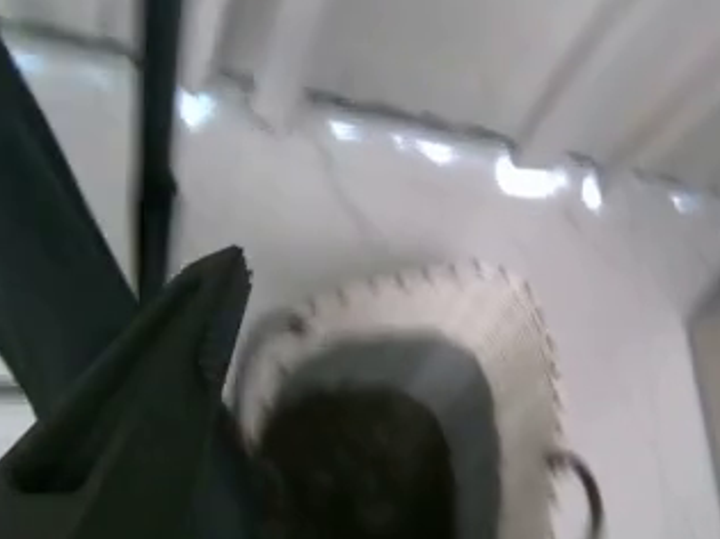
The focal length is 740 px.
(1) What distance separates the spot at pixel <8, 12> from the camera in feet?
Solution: 4 ft
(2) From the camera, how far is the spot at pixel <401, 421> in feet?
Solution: 4 ft
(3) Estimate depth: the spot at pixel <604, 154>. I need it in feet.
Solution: 5 ft
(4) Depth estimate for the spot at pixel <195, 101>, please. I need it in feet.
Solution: 4 ft
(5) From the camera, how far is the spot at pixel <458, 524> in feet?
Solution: 3 ft
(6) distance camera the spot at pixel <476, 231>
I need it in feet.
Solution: 4 ft
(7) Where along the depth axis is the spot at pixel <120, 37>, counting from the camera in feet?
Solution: 4 ft
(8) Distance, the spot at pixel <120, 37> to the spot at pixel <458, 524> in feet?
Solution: 3 ft
